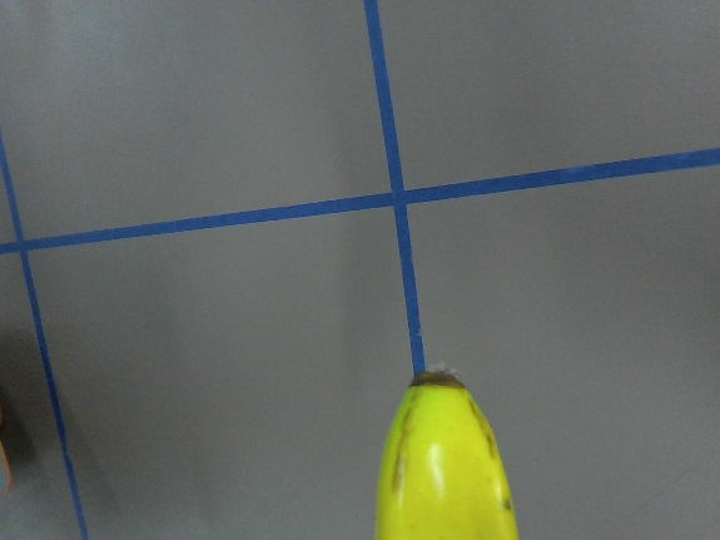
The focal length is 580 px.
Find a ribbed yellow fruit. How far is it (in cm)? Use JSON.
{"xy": [446, 525], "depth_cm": 13.5}
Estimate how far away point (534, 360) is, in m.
0.417
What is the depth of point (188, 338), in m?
0.520
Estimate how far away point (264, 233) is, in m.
0.474
